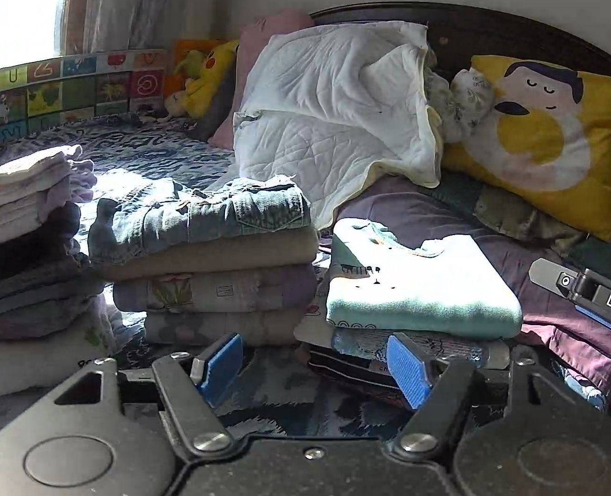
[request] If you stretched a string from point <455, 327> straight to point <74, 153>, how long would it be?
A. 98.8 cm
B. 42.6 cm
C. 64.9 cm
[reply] B.
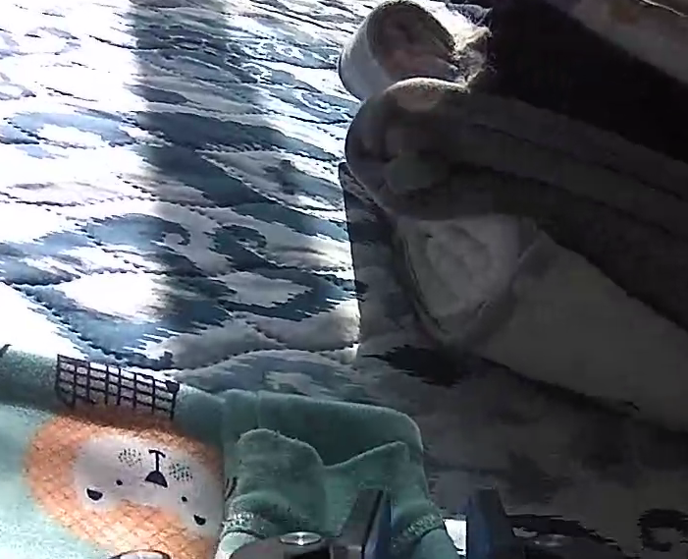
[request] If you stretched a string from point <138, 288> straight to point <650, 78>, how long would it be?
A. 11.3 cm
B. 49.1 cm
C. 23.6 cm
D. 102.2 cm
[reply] C.
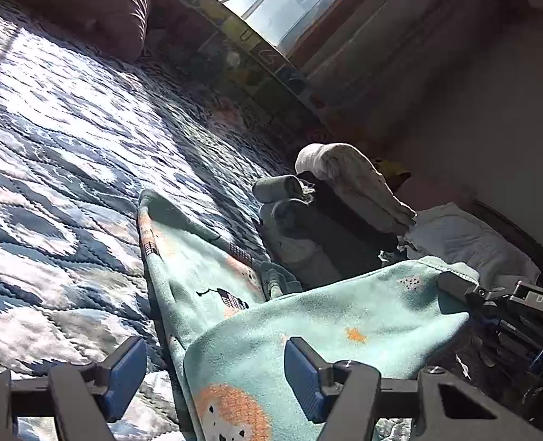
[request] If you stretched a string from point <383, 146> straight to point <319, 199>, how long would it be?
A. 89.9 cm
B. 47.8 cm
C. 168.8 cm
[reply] C.
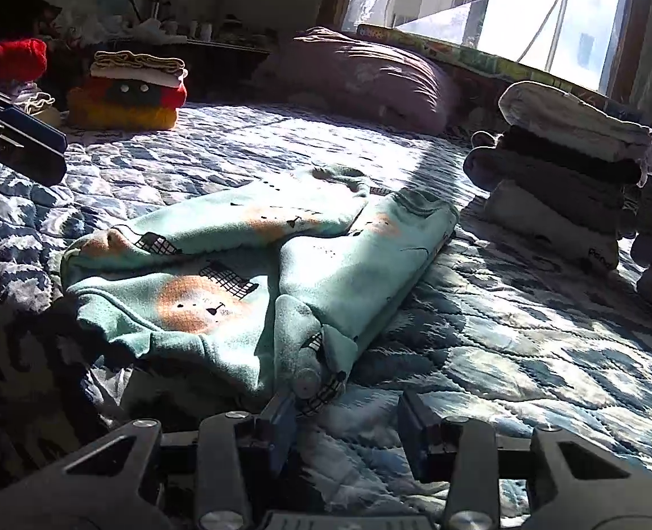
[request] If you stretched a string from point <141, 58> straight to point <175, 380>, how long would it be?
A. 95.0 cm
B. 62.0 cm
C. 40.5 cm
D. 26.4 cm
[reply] B.
